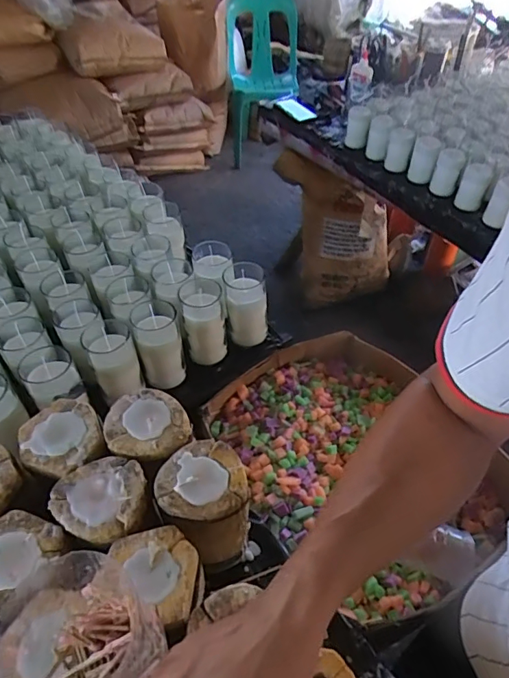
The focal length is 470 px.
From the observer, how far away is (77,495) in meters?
0.475

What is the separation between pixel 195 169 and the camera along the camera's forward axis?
2.699 metres

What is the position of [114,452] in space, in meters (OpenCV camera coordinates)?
(-0.149, 0.122, 0.505)

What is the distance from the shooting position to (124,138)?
218.8 cm

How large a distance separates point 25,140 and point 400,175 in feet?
3.041

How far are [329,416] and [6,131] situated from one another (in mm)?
924

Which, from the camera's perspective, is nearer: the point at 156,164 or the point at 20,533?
the point at 20,533

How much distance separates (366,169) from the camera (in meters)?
1.387

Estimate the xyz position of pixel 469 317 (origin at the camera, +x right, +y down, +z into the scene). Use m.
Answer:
(0.156, -0.016, 0.339)

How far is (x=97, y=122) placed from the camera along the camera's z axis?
193.3 centimetres

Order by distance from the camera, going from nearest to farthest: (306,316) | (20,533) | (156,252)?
(20,533) → (156,252) → (306,316)

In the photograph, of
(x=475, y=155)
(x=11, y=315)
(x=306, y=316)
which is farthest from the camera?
(x=306, y=316)

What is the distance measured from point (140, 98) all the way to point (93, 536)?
2.328 metres

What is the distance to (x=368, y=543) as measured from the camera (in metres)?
0.321

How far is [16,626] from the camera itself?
0.401 meters

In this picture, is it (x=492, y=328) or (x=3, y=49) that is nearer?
(x=492, y=328)

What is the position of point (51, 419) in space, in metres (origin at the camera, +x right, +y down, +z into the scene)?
(-0.226, 0.090, 0.531)

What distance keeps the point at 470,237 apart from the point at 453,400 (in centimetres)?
88.5

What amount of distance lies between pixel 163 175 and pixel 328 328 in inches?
48.93

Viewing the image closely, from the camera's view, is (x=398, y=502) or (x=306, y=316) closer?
(x=398, y=502)

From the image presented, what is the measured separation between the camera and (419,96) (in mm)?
1431

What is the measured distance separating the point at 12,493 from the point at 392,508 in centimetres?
38.3

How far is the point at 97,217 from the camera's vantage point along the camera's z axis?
85.0 centimetres
